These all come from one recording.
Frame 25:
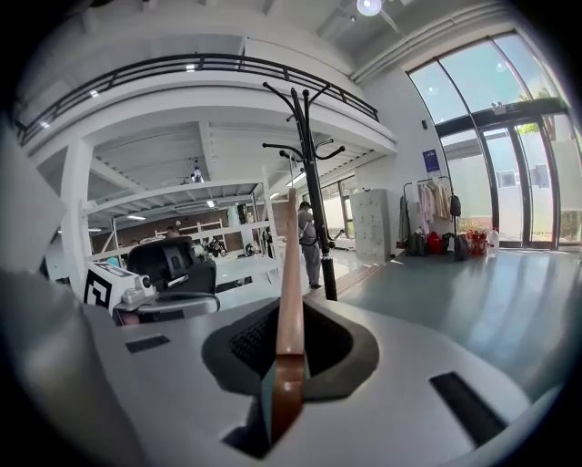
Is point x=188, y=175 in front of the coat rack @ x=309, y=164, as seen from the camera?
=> no
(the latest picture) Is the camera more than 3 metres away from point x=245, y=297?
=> no
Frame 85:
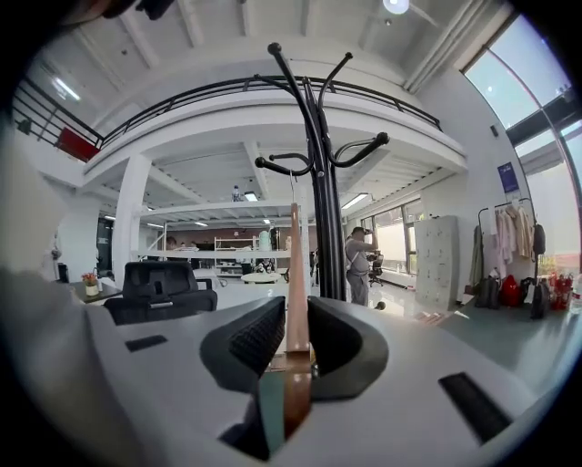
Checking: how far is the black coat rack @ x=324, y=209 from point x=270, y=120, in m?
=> approx 1.44 metres
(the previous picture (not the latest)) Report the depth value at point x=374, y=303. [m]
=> 1.44 metres, roughly.
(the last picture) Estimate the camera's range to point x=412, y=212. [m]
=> Maybe 3.26 metres.
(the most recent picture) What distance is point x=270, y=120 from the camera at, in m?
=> The camera is 1.16 metres from point x=270, y=120.
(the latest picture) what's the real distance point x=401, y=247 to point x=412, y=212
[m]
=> The distance is about 1.14 metres.
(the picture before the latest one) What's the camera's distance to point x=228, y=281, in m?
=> Approximately 1.14 metres.
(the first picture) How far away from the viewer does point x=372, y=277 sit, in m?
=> Close to 2.20 metres.
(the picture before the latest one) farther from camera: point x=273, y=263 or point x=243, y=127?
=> Point x=243, y=127 is the more distant one.
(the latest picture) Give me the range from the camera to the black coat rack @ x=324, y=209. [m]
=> The black coat rack @ x=324, y=209 sits about 0.25 metres away.
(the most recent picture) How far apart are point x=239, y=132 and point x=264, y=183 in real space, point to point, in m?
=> Roughly 1.45 metres in a straight line.
